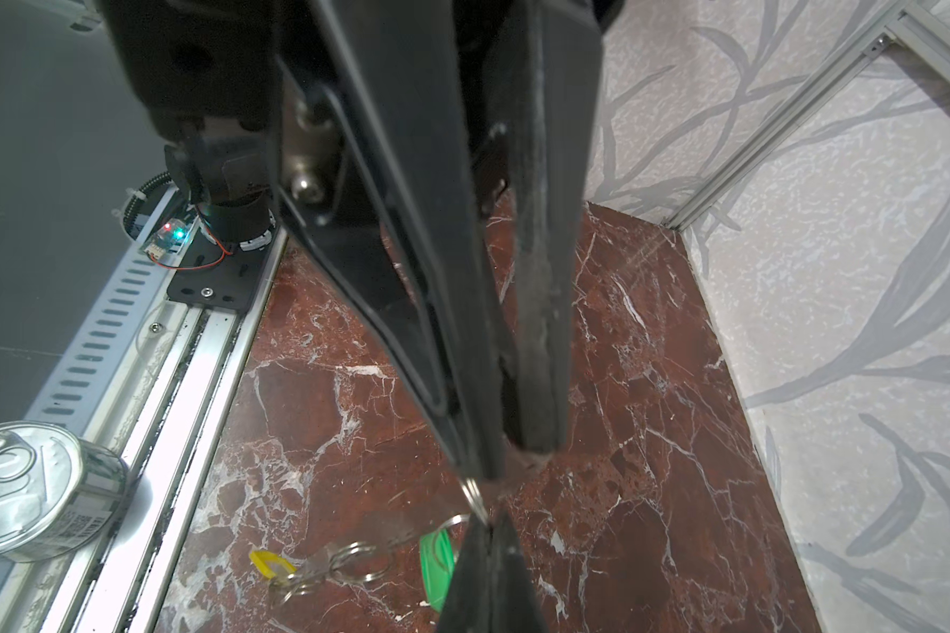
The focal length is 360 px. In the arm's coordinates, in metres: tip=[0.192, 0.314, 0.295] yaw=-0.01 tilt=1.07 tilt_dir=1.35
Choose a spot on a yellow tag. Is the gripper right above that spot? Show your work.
Yellow tag: pixel (270, 563)
Going straight down, the gripper lands at: (364, 556)
Offset right in the image ≈ -0.073 m
Offset up in the image ≈ -0.005 m
Image right, in the arm's axes = (cos(yaw), sin(yaw)) = (cos(-0.01), sin(-0.01)) = (1.000, -0.010)
Image up, in the arm's axes = (-sin(yaw), cos(yaw)) = (0.010, 1.000)
Move = offset right × image right + offset up × image up = -0.073 × (1.000, -0.010) + (-0.005) × (0.010, 1.000) = (-0.073, -0.004) m
Target = tip + move = (0.192, 0.314) + (-0.073, -0.004) = (0.119, 0.310) m
Length of the move = √((-0.073)² + (-0.004)²) = 0.073 m
Lined up (within 0.02 m)? 0.073 ≥ 0.02, so no
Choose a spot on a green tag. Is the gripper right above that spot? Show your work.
Green tag: pixel (438, 555)
Going straight down, the gripper lands at: (364, 556)
Offset right in the image ≈ 0.066 m
Offset up in the image ≈ 0.001 m
Image right, in the arm's axes = (cos(yaw), sin(yaw)) = (cos(-0.01), sin(-0.01)) = (1.000, -0.010)
Image up, in the arm's axes = (-sin(yaw), cos(yaw)) = (0.010, 1.000)
Move = offset right × image right + offset up × image up = 0.066 × (1.000, -0.010) + 0.001 × (0.010, 1.000) = (0.066, 0.000) m
Target = tip + move = (0.192, 0.314) + (0.066, 0.000) = (0.258, 0.314) m
Length of the move = √(0.066² + 0.000²) = 0.066 m
Lined up (within 0.02 m)? 0.066 ≥ 0.02, so no
